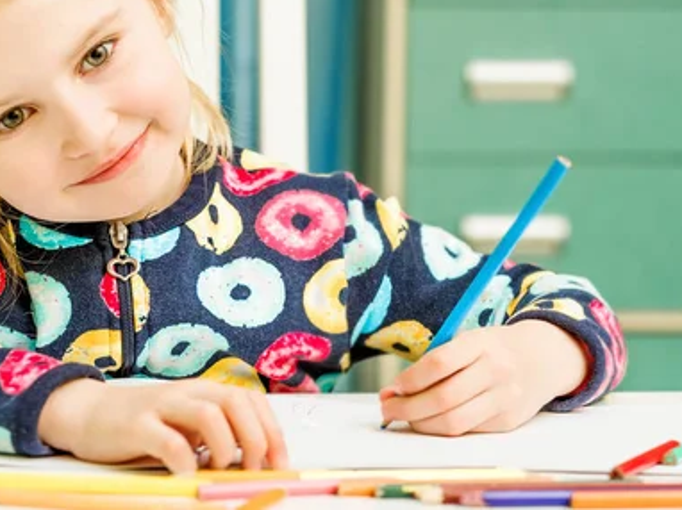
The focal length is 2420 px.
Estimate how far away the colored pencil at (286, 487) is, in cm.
119.8
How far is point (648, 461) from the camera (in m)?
1.300
